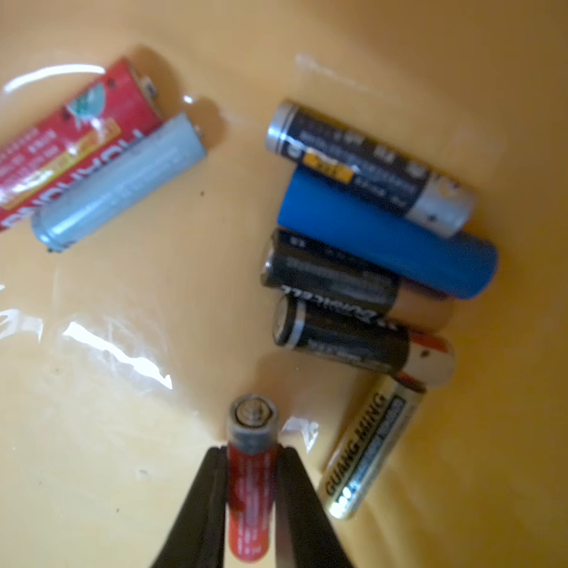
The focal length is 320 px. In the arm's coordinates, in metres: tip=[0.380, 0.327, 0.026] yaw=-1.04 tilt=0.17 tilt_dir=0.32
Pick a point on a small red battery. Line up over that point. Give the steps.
Small red battery: pixel (250, 496)
Spot straight below the gripper: (247, 463)
Offset right in the picture ≈ 0.001 m
Offset up in the picture ≈ -0.003 m
Picture right, in the arm's axes = (cos(yaw), sin(yaw)) = (cos(-1.04), sin(-1.04)) = (0.506, -0.862)
Picture up, in the arm's axes = (-sin(yaw), cos(yaw)) = (0.862, 0.506)
Move = offset right × picture right + offset up × picture up = 0.001 × (0.506, -0.862) + (-0.003) × (0.862, 0.506) = (-0.002, -0.002) m
Target = tip + move = (0.380, 0.327) + (-0.002, -0.002) = (0.378, 0.325) m
Distance to move = √((-0.002)² + (-0.002)²) = 0.003 m
Lined up already (within 0.02 m)? 0.003 < 0.02, so yes
